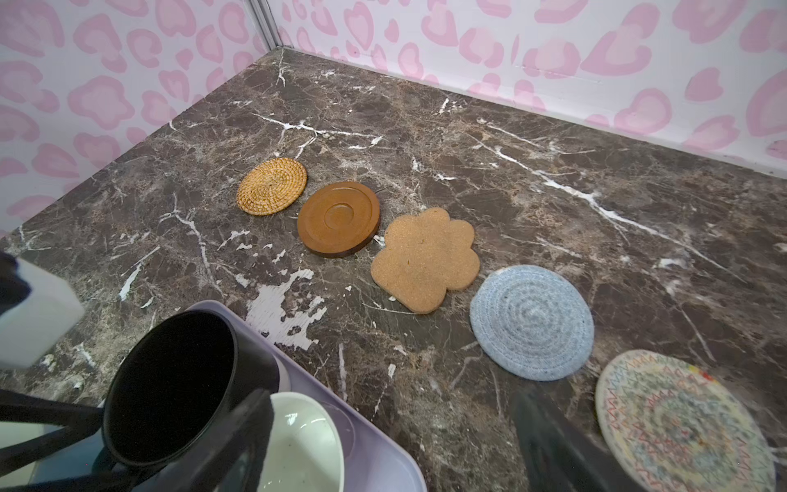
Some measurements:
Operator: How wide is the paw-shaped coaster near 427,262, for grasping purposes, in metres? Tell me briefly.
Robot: Edge to edge, the paw-shaped coaster near 427,262 spans 0.112 m.
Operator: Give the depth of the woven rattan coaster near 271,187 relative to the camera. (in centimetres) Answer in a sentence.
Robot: Looking through the camera, the woven rattan coaster near 271,187 is about 41.0 cm away.
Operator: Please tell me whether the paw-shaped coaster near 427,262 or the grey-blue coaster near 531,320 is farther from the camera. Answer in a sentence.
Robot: Ranking the paw-shaped coaster near 427,262 and the grey-blue coaster near 531,320 by depth, the farther comes out as the paw-shaped coaster.
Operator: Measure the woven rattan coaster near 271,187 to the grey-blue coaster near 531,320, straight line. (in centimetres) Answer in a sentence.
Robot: The segment joining the woven rattan coaster near 271,187 and the grey-blue coaster near 531,320 has a length of 37.3 cm.
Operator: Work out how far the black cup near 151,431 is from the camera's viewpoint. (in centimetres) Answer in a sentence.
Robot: From the viewpoint of this photo, the black cup near 151,431 is 19.2 cm away.
